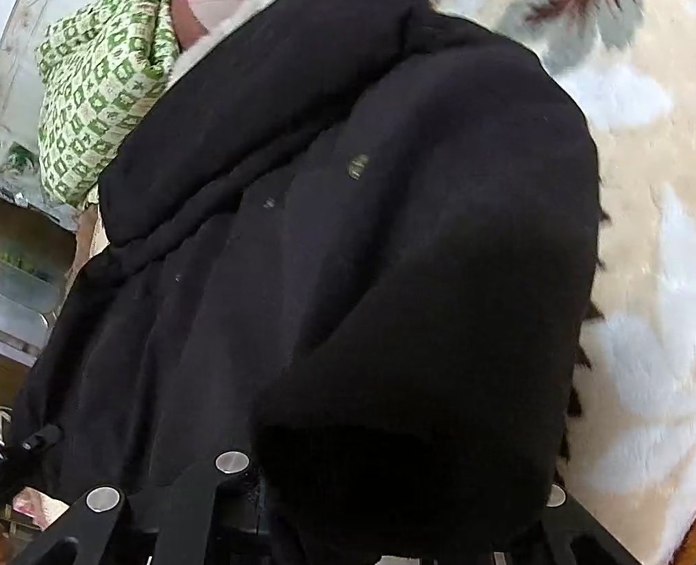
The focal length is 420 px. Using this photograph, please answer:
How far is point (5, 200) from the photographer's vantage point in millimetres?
1007

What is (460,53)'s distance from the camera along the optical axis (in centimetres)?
20.9

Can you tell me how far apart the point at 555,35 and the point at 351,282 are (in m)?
0.205

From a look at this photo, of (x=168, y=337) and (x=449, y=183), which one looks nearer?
(x=449, y=183)

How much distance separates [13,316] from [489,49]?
133.0 cm

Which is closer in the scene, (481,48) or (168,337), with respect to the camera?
(481,48)

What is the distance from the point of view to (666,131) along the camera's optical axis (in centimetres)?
14.1

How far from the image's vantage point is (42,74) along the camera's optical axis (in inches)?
31.01

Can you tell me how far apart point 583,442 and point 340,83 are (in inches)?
10.47

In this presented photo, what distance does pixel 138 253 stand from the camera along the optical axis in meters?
0.423

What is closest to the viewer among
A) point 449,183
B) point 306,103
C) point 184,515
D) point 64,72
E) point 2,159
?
point 184,515

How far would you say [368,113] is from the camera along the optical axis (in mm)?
244

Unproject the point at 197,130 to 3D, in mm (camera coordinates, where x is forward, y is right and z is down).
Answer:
(340, -132, -135)

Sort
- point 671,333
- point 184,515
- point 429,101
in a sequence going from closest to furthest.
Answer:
1. point 184,515
2. point 671,333
3. point 429,101

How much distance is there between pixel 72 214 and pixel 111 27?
2.264 ft

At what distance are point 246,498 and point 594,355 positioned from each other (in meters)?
0.129

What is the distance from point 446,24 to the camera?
239 mm

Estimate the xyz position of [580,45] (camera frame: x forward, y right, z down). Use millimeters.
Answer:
(192, 141, -137)

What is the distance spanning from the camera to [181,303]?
1.026 ft

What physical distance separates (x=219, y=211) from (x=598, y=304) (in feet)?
1.030

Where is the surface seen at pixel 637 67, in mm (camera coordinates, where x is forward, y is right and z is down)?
(160, 154, -109)

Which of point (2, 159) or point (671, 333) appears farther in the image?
point (2, 159)

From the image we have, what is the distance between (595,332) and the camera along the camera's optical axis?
140 millimetres
